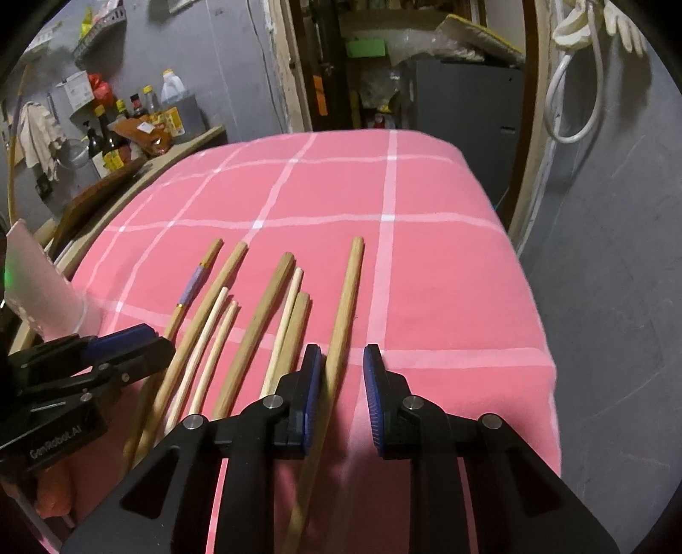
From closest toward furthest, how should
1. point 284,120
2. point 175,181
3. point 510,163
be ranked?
point 175,181
point 284,120
point 510,163

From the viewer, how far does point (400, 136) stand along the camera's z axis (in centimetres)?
29.3

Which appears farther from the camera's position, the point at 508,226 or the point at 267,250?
the point at 508,226

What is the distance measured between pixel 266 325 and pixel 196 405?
62mm

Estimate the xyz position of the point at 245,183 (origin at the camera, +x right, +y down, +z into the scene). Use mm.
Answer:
(-99, -109, 254)

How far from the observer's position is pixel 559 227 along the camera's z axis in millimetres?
599

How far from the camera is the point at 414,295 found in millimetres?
144

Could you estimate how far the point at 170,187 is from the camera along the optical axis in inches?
11.61

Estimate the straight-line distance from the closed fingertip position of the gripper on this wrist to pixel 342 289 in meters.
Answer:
0.04

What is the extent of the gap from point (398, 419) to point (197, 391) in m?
0.11

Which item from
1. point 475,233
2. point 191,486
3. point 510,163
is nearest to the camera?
point 191,486

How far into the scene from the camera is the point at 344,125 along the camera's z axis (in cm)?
128.2

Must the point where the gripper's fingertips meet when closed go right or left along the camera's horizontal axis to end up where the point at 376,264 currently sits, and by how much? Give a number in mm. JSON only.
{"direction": "right", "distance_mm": 22}

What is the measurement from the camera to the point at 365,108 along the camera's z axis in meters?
1.54

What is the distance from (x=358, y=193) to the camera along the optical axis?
0.21 meters

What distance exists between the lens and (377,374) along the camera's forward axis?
0.303 ft

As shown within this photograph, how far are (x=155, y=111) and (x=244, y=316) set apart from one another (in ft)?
3.04

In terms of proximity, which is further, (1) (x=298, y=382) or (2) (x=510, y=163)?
(2) (x=510, y=163)

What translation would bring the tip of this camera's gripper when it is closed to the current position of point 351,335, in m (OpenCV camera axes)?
(0.006, -0.010, 0.006)

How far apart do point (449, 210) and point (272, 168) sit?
0.632 feet

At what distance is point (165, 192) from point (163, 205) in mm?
44

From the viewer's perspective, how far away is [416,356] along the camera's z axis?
122mm

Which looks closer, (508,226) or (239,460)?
(239,460)

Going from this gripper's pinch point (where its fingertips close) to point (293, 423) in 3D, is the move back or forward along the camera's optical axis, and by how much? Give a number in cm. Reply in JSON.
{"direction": "back", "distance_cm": 5.7}

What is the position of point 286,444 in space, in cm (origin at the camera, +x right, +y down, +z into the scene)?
(-1.5, 4.7, 6.5)

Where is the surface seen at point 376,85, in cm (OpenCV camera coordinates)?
(25.9, -137.1, 140.9)

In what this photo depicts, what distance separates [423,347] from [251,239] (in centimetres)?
14.9
